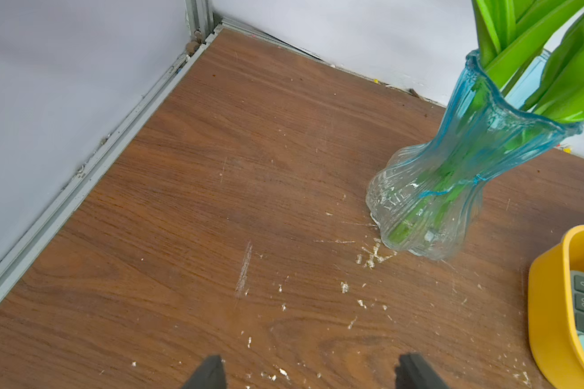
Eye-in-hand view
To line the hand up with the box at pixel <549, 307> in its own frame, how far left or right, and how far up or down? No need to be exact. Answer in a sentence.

Move 234 mm right and 129 mm down.

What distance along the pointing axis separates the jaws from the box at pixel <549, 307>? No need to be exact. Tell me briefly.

152 mm forward.

